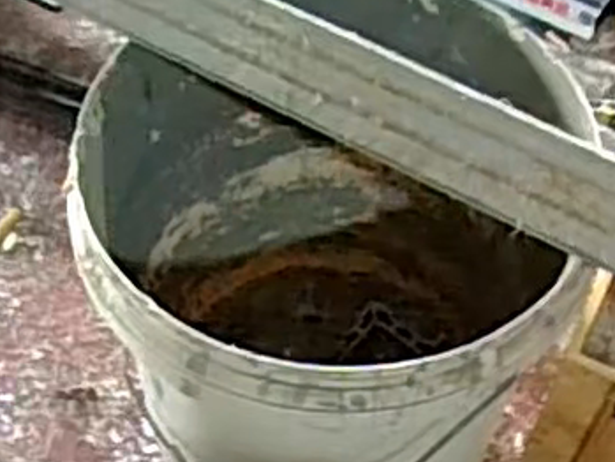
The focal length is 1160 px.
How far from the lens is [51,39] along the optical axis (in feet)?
3.785

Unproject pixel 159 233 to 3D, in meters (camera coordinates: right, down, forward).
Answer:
(-0.101, 0.003, 0.802)

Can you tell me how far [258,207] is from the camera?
876mm

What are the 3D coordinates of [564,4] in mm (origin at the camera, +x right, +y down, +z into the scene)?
(263, -230, 1179)

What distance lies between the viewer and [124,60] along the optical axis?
0.682 meters

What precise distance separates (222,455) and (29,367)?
0.297 meters

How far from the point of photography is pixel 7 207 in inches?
40.23

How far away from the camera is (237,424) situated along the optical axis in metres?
0.623

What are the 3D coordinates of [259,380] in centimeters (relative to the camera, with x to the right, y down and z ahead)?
(-2.3, 7.3, 56.5)

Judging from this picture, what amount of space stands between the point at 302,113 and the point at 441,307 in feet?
1.031

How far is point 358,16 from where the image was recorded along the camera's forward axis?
73.3 cm

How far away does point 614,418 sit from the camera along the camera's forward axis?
2.234ft

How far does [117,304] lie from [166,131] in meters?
0.186

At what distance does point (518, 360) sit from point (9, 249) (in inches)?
21.18

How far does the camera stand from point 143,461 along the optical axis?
0.871m

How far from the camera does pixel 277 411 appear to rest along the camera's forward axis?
57.8cm
